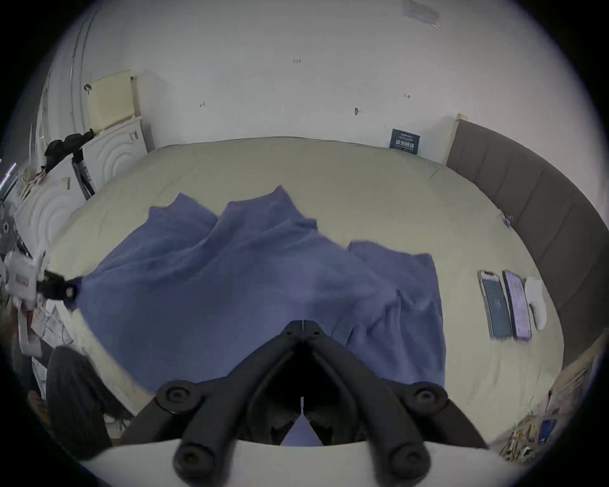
pixel (x=448, y=315) z distance from camera: 200 millimeters
pixel (x=259, y=141) camera distance: 825 millimeters
distance camera to pixel (x=359, y=368): 60 millimeters
point-to-point distance pixel (x=359, y=368)–pixel (x=266, y=86): 1175 millimeters
pixel (x=432, y=173) or pixel (x=266, y=86) farther away: pixel (x=266, y=86)
